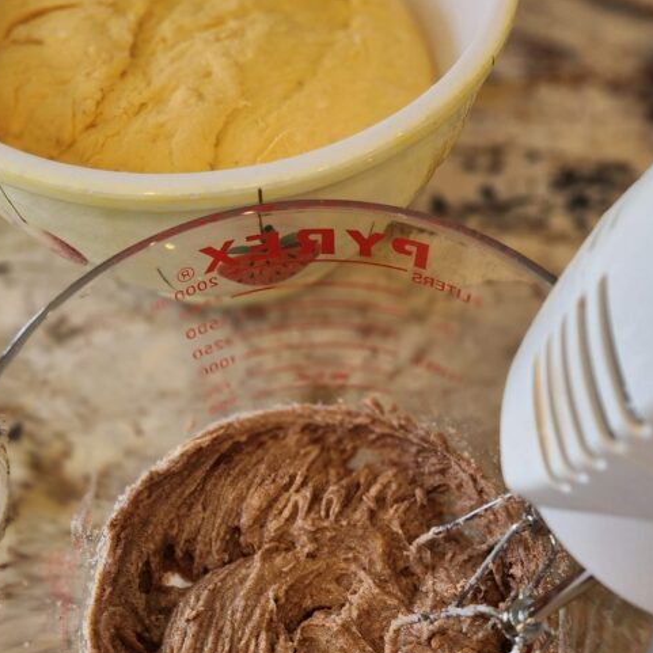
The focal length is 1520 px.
**Question:** Give your best guess for how wide the white mixer vent slot @ (615, 369) is. A rough figure will do.
**Answer:** 3 millimetres.

**Question:** Checking: how far is the white mixer vent slot @ (615, 369) from the whipped chocolate frosting @ (306, 637)?
A) 155 millimetres
B) 106 millimetres
**Answer:** A

**Question:** Report the depth value at the risen dough.
A) 830 millimetres
B) 526 millimetres
**Answer:** B

**Question:** What is the length of the white mixer vent slot @ (615, 369) at its widest or tallest, whichever is longer?
A) 75 millimetres
B) 149 millimetres
C) 38 millimetres
D) 293 millimetres
**Answer:** C

